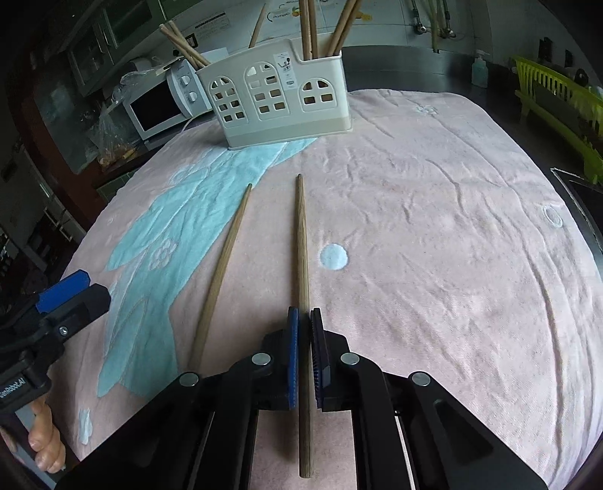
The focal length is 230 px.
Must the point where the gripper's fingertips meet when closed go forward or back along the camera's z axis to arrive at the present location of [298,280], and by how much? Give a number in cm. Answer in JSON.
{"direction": "forward", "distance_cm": 2.4}

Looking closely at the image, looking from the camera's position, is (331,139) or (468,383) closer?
(468,383)

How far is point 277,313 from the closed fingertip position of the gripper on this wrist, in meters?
0.022

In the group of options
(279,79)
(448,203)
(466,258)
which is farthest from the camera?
(279,79)

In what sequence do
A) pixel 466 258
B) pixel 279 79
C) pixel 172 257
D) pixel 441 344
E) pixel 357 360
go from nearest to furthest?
pixel 357 360, pixel 441 344, pixel 466 258, pixel 172 257, pixel 279 79

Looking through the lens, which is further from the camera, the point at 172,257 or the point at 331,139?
the point at 331,139

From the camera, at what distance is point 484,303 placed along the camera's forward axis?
0.357 ft

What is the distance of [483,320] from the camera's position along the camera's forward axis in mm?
103

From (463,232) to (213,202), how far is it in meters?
0.244

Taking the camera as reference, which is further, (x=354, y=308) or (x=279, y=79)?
(x=279, y=79)

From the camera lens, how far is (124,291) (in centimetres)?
19.5

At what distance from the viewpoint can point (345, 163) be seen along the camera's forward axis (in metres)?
0.227

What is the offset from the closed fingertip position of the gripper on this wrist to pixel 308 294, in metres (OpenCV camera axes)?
(0.004, -0.012, 0.015)

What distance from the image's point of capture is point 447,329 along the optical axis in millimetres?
108

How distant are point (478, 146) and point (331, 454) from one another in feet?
1.126

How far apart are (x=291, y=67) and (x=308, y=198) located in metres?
0.176

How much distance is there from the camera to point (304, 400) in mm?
106

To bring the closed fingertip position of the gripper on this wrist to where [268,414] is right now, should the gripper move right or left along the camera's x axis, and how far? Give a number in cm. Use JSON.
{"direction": "left", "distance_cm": 1.9}

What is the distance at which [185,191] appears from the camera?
0.918 ft

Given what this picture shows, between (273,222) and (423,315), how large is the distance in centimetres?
13.8

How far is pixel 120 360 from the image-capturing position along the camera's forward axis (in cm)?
14.5

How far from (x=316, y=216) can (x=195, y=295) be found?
116 millimetres

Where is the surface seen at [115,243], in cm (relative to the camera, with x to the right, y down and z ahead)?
(-27.0, -1.9, 26.0)

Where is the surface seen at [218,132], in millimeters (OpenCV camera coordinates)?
(-177, -266, 425)

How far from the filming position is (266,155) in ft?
0.924

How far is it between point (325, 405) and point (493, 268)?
142mm

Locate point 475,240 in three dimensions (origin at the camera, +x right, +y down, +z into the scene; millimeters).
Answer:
(130, -12, 136)
